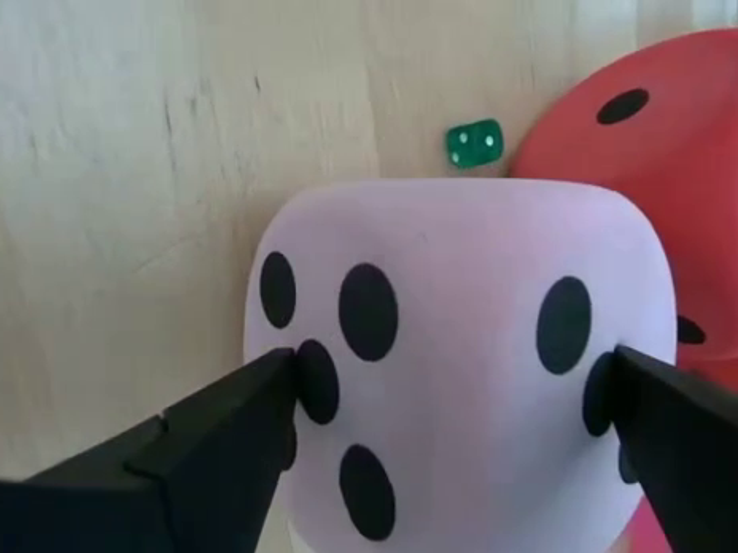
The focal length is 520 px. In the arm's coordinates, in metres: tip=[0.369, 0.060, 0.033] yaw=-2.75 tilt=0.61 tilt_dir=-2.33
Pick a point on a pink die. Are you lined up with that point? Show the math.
Pink die: pixel (450, 291)
Going straight down, the gripper lands at: (458, 371)
Error right in the image: about -0.016 m
Error up in the image: about 0.019 m
Image right, in the arm's axes = (cos(yaw), sin(yaw)) = (cos(-2.75), sin(-2.75)) = (-0.924, -0.382)
Image up, in the arm's axes = (-sin(yaw), cos(yaw)) = (0.382, -0.924)
Move = error right * image right + error up * image up = -0.016 * (-0.924, -0.382) + 0.019 * (0.382, -0.924) = (0.022, -0.011) m
New position = tip + move = (0.369, 0.060) + (0.022, -0.011) = (0.391, 0.049) m
Length of the move = sqrt(0.022^2 + (-0.011)^2) = 0.025 m
Lined up (within 0.02 m)? 0.025 >= 0.02, so no
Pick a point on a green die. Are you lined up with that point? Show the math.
Green die: pixel (476, 143)
Going straight down, the gripper lands at: (458, 371)
Error right in the image: about 0.045 m
Error up in the image: about 0.056 m
Image right, in the arm's axes = (cos(yaw), sin(yaw)) = (cos(-2.75), sin(-2.75)) = (-0.924, -0.382)
Image up, in the arm's axes = (-sin(yaw), cos(yaw)) = (0.382, -0.924)
Move = error right * image right + error up * image up = 0.045 * (-0.924, -0.382) + 0.056 * (0.382, -0.924) = (-0.020, -0.069) m
New position = tip + move = (0.369, 0.060) + (-0.020, -0.069) = (0.349, -0.009) m
Length of the move = sqrt((-0.020)^2 + (-0.069)^2) = 0.072 m
Lined up (within 0.02 m)? 0.072 >= 0.02, so no
